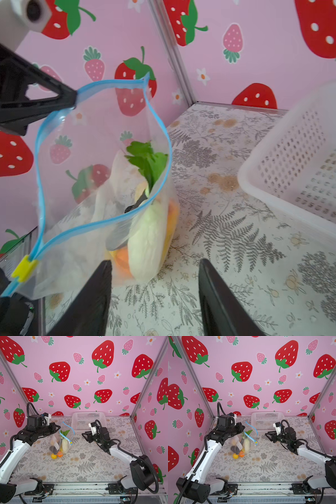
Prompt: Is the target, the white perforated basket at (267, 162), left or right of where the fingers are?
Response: Pretty sure it's right.

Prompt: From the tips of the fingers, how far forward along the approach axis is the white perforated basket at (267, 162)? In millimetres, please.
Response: Around 203 mm to go.

